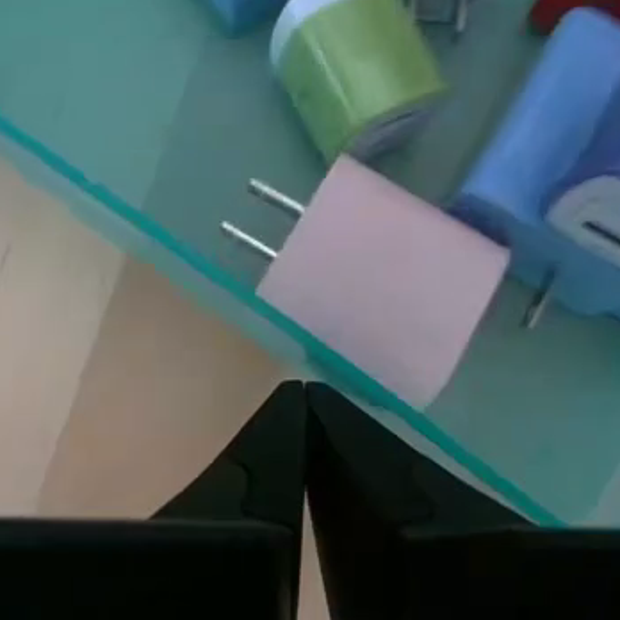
(1) How wide is the pink charger cube @ [394, 277], for grasping purposes (centimeters)? Reply in plain English.
Solution: The real-world width of the pink charger cube @ [394, 277] is close to 4.1 centimetres.
(2) What is the true 3D distance from the green cube @ [357, 59] to the pink charger cube @ [394, 277] (centimeters)? Reply in plain English.
Solution: distance from the green cube @ [357, 59] to the pink charger cube @ [394, 277] is roughly 5.2 centimetres
